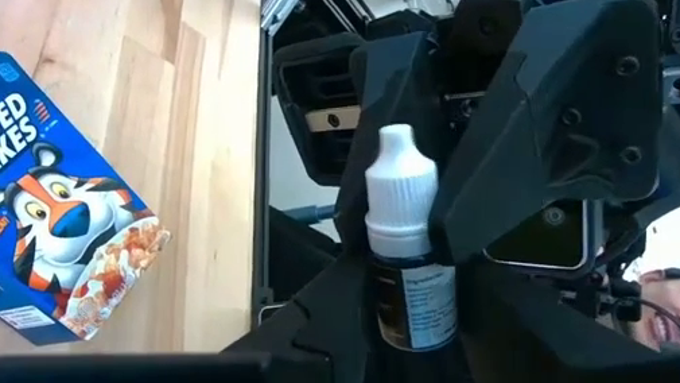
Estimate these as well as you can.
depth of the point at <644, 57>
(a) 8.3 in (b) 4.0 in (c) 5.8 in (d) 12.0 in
(b)
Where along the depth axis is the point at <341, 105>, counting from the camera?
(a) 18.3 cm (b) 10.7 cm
(a)
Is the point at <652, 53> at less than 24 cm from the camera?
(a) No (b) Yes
(b)
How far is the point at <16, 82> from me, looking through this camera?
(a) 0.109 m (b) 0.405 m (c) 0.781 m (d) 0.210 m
(d)
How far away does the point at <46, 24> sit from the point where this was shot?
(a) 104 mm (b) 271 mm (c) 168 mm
(b)
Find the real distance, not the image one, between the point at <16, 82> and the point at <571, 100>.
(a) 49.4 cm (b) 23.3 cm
(b)
